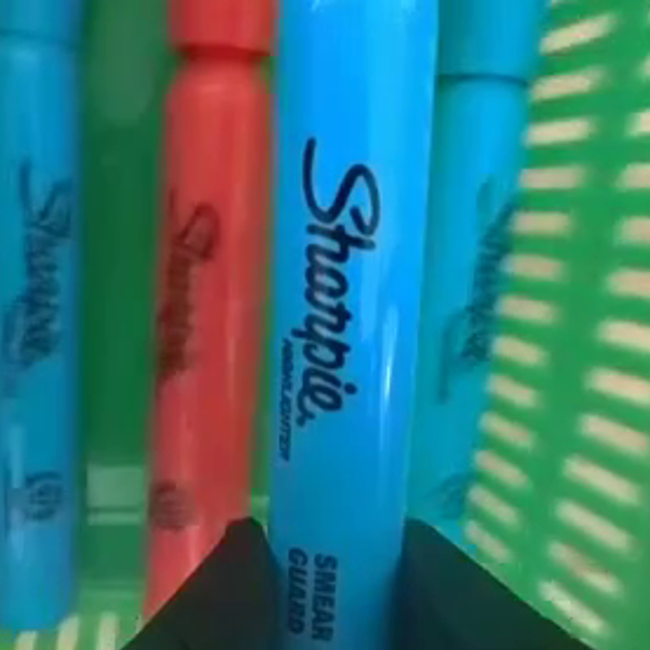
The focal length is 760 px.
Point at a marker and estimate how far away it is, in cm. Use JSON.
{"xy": [357, 45], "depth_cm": 7.5}
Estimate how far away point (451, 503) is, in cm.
13.5
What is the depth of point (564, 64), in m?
0.115
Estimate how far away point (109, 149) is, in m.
0.126
